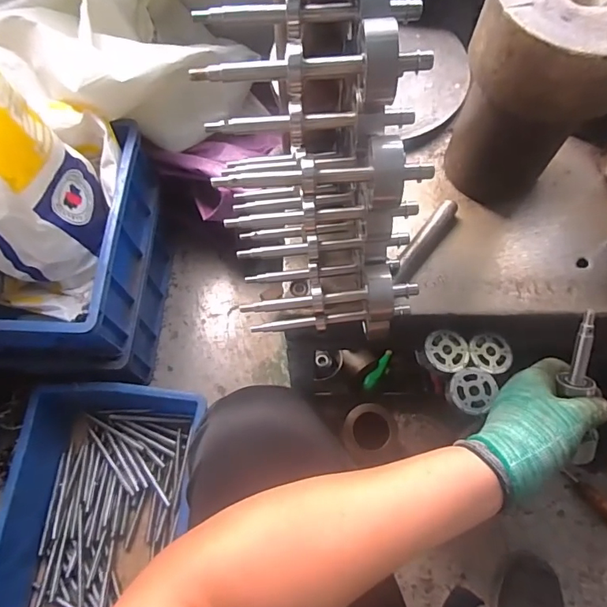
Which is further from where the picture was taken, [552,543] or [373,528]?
[552,543]

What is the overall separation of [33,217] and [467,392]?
65.0cm

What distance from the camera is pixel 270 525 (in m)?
0.328

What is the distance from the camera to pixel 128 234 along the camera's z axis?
2.601ft

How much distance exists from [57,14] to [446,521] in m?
0.936

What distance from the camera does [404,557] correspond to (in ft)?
1.093

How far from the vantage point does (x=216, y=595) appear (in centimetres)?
30.4

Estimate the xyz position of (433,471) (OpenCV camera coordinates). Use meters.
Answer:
(0.102, 0.132, 0.357)

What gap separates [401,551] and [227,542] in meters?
0.127

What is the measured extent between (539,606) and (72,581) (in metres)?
0.748

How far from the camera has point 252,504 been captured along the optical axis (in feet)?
1.139

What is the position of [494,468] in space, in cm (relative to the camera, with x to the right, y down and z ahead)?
(14.7, 12.7, 35.0)

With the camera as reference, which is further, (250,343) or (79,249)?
(250,343)

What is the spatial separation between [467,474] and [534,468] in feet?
0.169

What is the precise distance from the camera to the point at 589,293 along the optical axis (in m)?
0.504

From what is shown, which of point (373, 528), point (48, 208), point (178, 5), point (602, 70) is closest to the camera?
point (373, 528)

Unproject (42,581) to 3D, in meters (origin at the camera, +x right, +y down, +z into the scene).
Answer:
(-0.440, 0.468, 0.765)

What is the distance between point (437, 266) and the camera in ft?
1.702

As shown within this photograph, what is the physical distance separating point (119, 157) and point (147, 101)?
111 millimetres

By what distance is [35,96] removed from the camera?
0.776m

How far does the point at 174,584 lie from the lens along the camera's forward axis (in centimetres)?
30.6

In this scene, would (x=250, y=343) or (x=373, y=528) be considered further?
(x=250, y=343)

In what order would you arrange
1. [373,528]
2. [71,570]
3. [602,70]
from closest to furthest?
[373,528]
[602,70]
[71,570]
